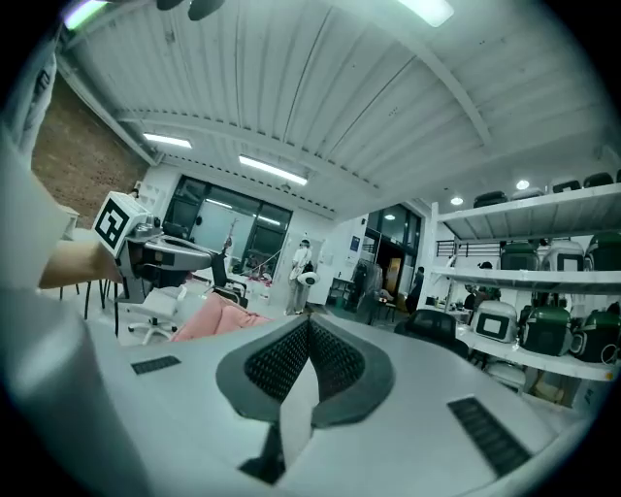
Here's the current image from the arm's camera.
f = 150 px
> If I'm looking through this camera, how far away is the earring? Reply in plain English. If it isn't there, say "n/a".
n/a
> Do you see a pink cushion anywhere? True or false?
True
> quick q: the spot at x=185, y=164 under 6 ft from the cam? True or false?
False
